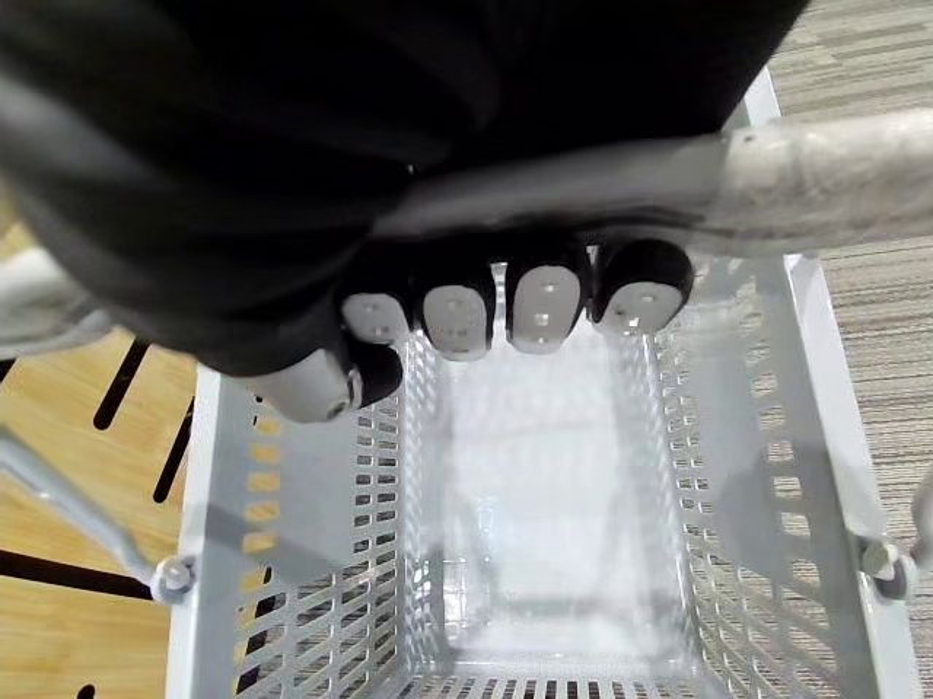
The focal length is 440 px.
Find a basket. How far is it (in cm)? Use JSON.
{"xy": [627, 517], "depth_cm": 33.2}
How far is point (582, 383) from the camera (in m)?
0.366
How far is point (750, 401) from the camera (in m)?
0.187
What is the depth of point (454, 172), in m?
0.072
